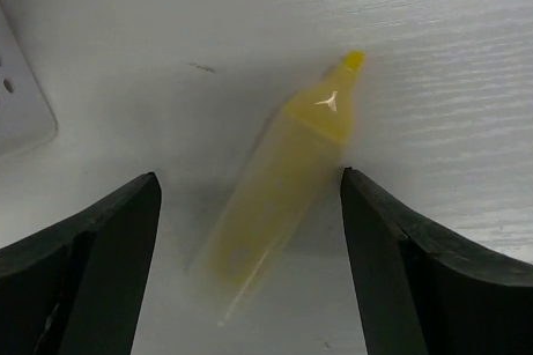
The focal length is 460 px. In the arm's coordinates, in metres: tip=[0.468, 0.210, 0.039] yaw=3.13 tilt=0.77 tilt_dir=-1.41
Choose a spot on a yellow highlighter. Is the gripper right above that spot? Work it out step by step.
Yellow highlighter: pixel (295, 160)
Spot straight below the gripper: (250, 181)
Gap right in the picture ≈ 0.015 m
Gap up in the picture ≈ 0.007 m
Picture right, in the arm's axes = (cos(yaw), sin(yaw)) = (cos(3.13), sin(3.13)) = (-1.000, 0.012)
Picture up, in the arm's axes = (-sin(yaw), cos(yaw)) = (-0.012, -1.000)
Move = gap right × picture right + gap up × picture up = 0.015 × (-1.000, 0.012) + 0.007 × (-0.012, -1.000) = (-0.015, -0.007) m
Target = tip + move = (0.468, 0.210) + (-0.015, -0.007) = (0.453, 0.203) m
Distance to move = √((-0.015)² + (-0.007)²) = 0.017 m
Lined up (within 0.02 m)? 0.017 < 0.02, so yes
